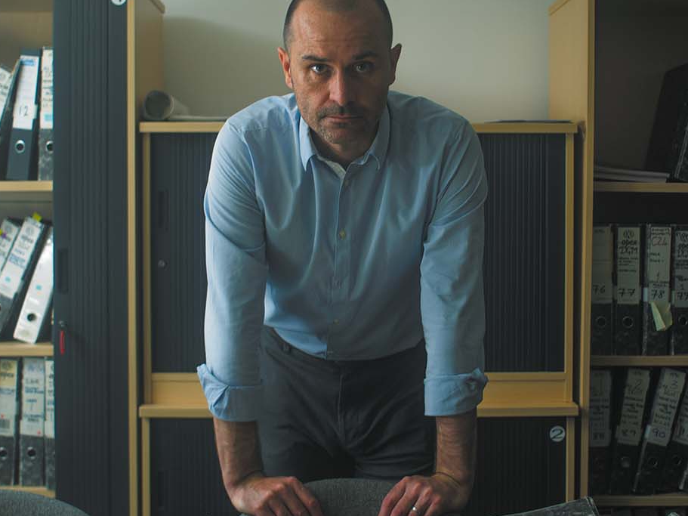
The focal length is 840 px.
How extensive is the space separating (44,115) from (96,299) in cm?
52

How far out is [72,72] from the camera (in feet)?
7.12

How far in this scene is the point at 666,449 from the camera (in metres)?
2.34

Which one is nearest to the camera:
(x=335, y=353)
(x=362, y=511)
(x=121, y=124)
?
(x=362, y=511)

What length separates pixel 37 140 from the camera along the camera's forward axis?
2.27 metres

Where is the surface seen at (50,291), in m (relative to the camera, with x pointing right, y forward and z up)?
(-0.80, 2.28, -0.09)

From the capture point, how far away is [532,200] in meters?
2.21

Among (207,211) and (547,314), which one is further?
(547,314)

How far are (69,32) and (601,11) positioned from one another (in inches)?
59.8

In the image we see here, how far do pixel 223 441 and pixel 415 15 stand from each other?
157 cm

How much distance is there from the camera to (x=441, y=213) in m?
1.55

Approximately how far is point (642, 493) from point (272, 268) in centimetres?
135

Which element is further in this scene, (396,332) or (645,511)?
(645,511)

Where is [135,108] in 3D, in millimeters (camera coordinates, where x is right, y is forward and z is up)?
(-534, 2161, 382)

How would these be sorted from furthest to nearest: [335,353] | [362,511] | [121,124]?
1. [121,124]
2. [335,353]
3. [362,511]

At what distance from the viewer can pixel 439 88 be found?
254cm

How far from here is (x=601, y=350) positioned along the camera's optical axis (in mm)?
2290

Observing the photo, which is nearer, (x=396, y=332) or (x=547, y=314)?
(x=396, y=332)

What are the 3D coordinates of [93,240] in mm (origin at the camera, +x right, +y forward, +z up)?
(-649, 2179, 45)

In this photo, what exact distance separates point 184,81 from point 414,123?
3.71ft

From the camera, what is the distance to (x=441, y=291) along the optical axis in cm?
151

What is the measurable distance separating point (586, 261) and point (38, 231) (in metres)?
1.47

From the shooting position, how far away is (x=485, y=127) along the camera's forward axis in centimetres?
217
